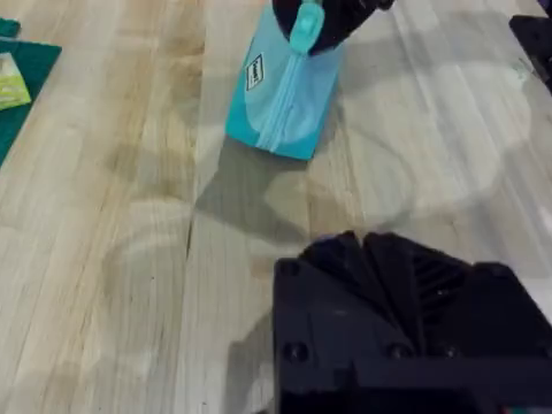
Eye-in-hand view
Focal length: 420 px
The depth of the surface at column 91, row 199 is 12 in.
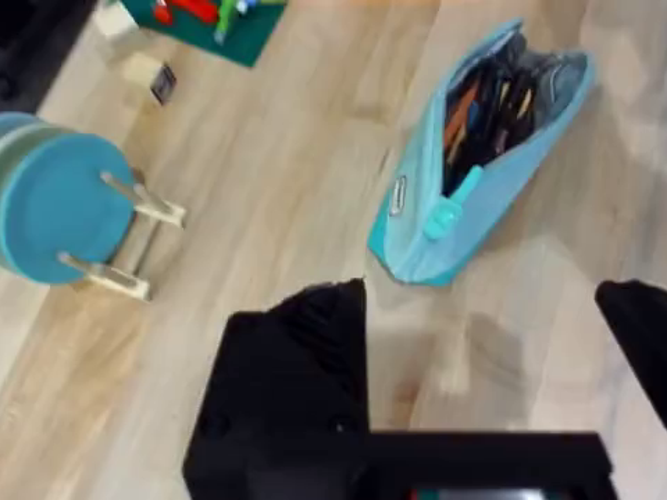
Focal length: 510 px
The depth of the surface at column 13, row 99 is 58 in.
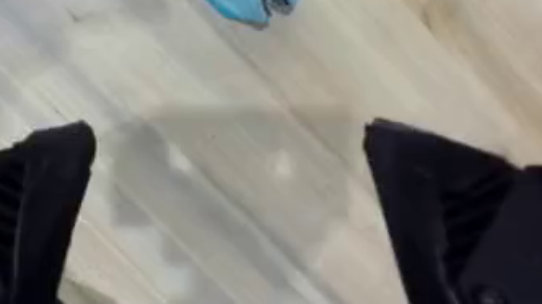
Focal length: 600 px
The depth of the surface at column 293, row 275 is 21 in.
